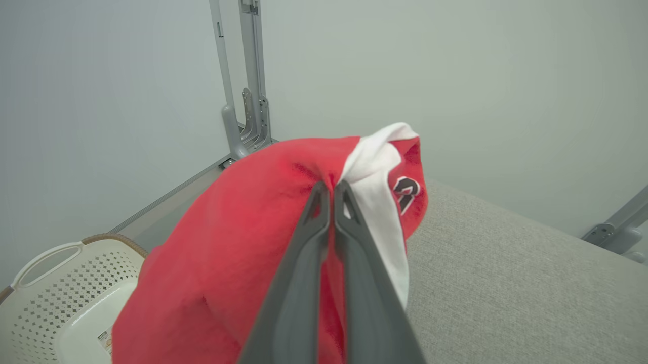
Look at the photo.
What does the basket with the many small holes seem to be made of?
plastic
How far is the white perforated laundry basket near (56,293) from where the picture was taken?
47.1 centimetres.
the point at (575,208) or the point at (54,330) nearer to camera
The point at (54,330).
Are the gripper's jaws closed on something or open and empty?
closed on red and white cloth
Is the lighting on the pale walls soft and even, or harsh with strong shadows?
soft and even
